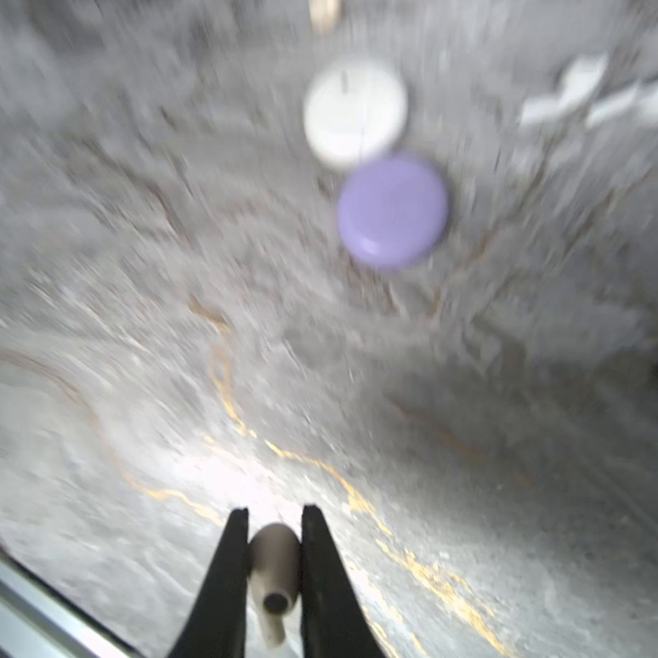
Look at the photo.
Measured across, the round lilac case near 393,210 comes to 4.8 centimeters.
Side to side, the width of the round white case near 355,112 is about 4.9 centimeters.
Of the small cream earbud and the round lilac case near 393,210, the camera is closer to the small cream earbud.
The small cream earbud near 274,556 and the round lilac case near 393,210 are 13.2 centimeters apart.
